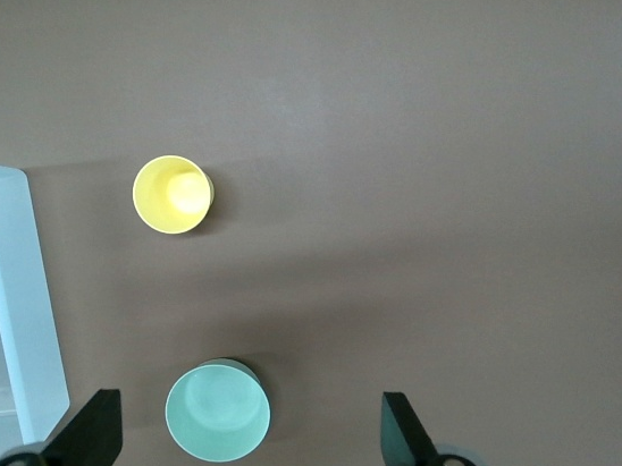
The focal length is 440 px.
The photo places the cup at a depth of 0.507 m.
From where the picture was taken, the bowl is about 0.549 m away.
The width of the cup is 0.086 m.
